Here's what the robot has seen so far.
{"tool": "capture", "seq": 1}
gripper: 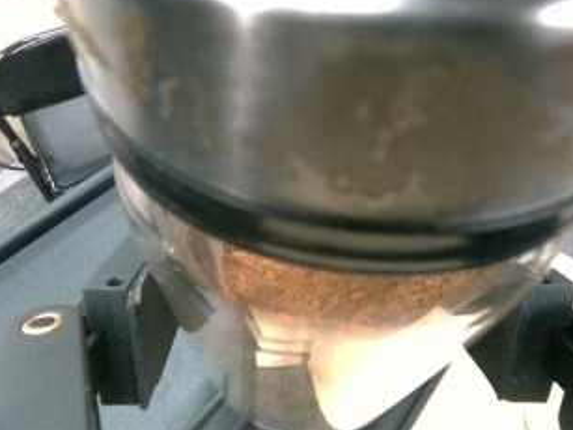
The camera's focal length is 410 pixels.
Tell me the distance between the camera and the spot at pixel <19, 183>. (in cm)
Around 146.0 cm
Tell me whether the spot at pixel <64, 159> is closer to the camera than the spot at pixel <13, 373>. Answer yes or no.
No
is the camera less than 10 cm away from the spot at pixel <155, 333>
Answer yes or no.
Yes
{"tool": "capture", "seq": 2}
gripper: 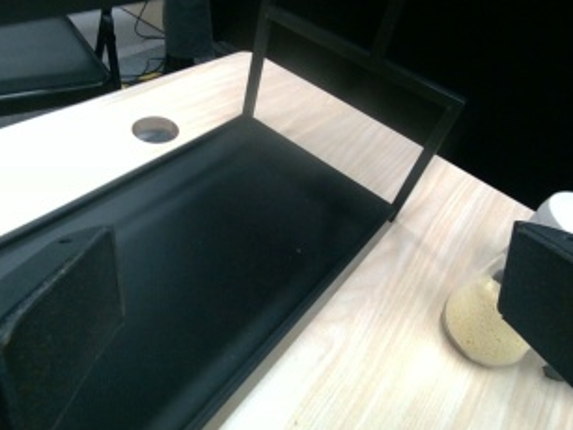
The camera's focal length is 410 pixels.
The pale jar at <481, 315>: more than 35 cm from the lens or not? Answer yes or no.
No
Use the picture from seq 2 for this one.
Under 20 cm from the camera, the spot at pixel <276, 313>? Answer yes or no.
No
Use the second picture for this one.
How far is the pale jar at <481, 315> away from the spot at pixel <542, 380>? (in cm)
Around 8.1 cm
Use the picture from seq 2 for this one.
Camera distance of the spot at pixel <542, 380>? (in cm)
Around 29.5 cm
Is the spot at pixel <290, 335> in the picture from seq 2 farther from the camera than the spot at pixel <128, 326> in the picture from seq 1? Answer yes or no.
Yes
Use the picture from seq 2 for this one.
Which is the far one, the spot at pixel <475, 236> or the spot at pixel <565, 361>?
The spot at pixel <475, 236>
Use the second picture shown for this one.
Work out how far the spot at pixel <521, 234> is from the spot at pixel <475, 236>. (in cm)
Around 32.3 cm
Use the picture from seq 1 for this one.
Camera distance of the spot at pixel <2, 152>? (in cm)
Around 150.4 cm
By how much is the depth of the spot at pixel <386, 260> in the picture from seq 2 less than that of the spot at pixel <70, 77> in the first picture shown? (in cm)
40.6 cm
